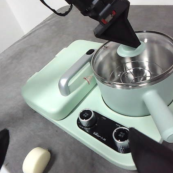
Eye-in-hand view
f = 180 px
Break down the path from the hand to the smooth bun located at [36, 162] into its three gripper-frame parts.
=> 2.7 inches to the left, 8.3 inches down and 8.0 inches forward from the fingertips.
